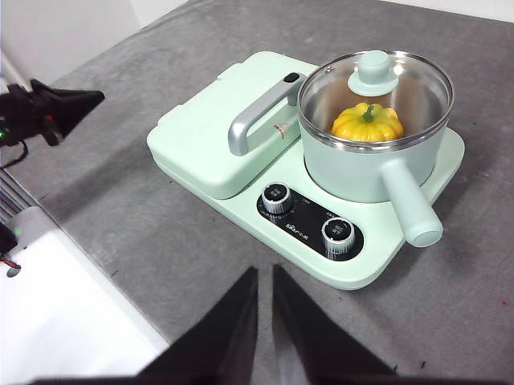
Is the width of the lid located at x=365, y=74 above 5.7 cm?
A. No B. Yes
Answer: B
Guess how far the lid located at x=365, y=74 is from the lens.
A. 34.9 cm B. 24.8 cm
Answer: A
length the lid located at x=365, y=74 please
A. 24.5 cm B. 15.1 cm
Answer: B
